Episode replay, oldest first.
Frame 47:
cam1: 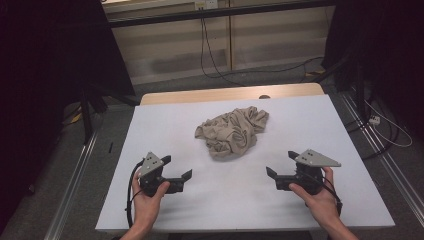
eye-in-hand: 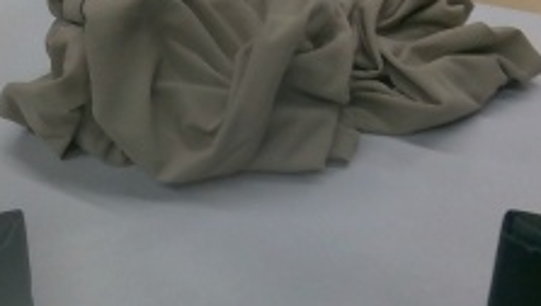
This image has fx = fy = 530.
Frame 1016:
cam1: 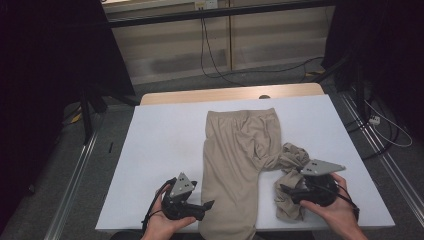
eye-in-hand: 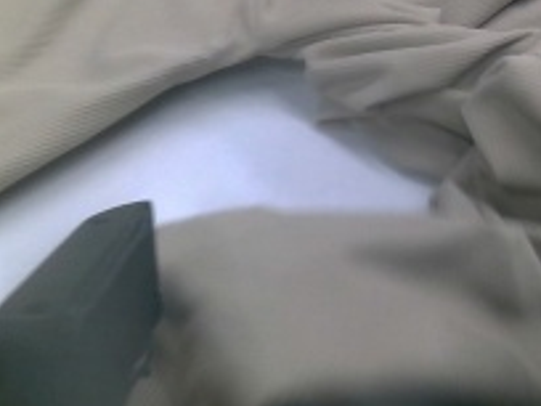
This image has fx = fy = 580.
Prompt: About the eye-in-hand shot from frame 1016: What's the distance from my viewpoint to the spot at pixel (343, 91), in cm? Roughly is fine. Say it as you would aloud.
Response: Eighteen centimetres.

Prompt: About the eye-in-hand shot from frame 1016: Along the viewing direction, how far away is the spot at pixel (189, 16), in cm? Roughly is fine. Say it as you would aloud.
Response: Twenty centimetres.

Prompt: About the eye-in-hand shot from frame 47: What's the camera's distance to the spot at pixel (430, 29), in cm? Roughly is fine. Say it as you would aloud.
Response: Thirty centimetres.

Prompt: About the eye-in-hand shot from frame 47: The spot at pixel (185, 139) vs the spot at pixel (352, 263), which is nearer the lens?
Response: The spot at pixel (352, 263).

